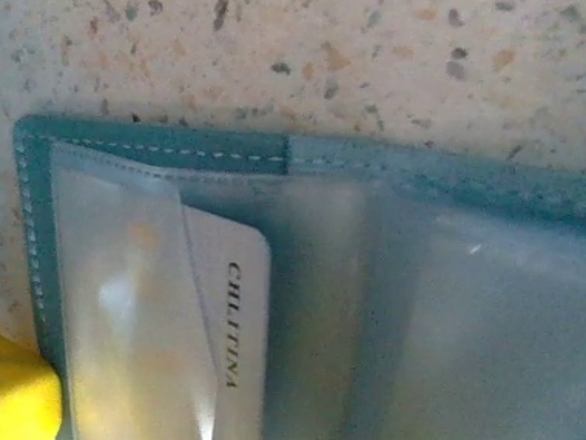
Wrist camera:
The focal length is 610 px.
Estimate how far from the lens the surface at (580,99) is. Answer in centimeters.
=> 7.4
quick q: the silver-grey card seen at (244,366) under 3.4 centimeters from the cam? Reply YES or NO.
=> NO
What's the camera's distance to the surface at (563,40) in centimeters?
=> 7.4
